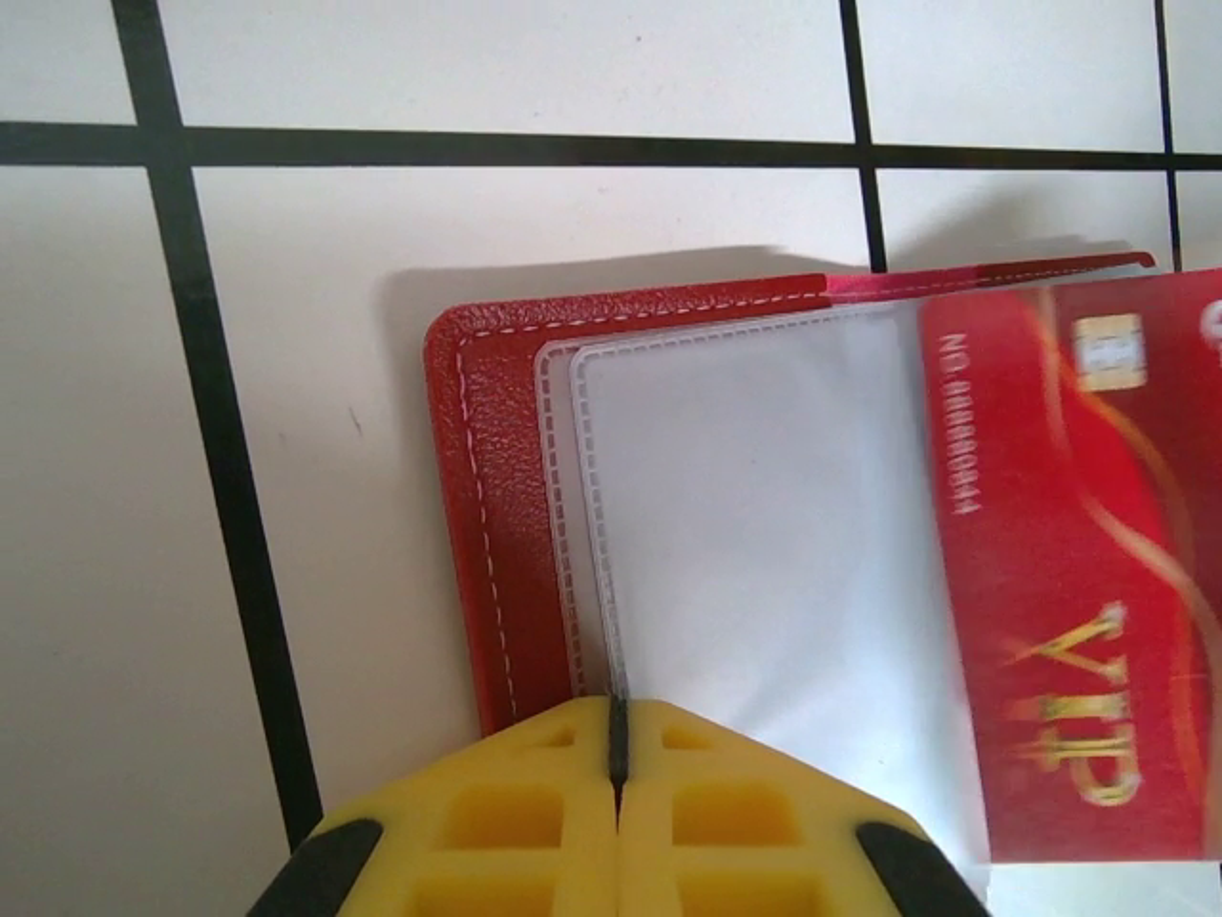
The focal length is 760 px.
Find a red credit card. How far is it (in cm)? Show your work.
Pixel: (1075, 396)
Edge pixels: (1071, 285), (1079, 858)
Apparent size = √((1079 − 1071)² + (858 − 285)²) = 573 px
True size ≈ 8.5 cm
Distance = focal length × true size / apparent size = 760 × 8.5 / 573 = 11.3 cm
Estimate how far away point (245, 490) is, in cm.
7.8
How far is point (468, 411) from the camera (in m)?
0.086
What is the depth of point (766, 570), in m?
0.102
